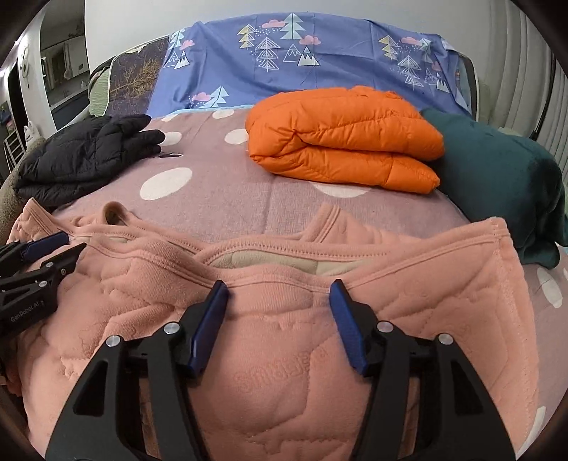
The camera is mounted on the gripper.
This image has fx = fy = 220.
Please tell me the depth of the surface at column 113, row 268 as seen from the camera. I need it in inches.
=> 4.3 in
How far from the camera would you say the surface at column 294, row 302 is? I need it in inches.
=> 4.2 in
Estimate the camera's range to the surface at column 116, row 106. I need it in inches.
=> 31.7 in
